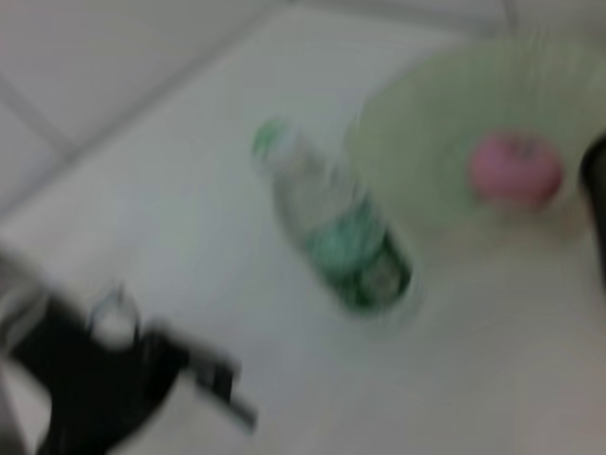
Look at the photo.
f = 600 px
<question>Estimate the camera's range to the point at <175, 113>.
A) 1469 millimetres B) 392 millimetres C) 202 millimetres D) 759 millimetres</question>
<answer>D</answer>
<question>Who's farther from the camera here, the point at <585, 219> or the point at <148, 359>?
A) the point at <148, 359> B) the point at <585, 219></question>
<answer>B</answer>
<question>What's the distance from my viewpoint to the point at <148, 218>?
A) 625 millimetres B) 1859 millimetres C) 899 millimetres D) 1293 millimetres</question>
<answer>A</answer>
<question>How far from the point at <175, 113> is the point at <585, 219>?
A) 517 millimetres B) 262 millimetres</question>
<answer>A</answer>
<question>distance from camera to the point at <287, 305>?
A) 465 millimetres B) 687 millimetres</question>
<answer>A</answer>
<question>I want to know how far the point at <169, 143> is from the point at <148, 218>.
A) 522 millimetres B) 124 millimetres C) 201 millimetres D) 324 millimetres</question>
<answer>B</answer>
